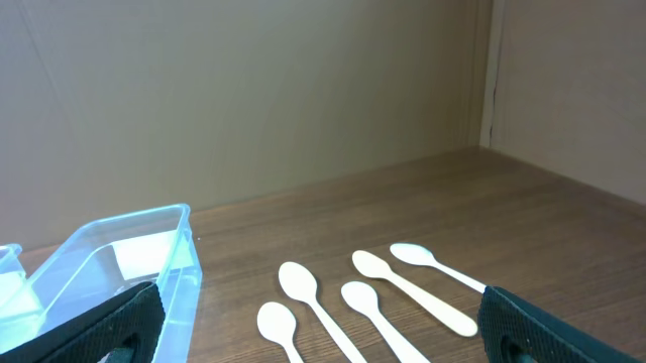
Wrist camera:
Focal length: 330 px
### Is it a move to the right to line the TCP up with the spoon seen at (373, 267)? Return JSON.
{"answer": true}

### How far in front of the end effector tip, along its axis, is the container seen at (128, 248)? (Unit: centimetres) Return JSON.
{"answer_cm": 26.1}

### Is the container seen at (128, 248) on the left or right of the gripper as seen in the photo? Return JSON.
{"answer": "left"}

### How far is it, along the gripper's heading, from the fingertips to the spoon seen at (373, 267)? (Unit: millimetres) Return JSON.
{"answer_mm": 246}

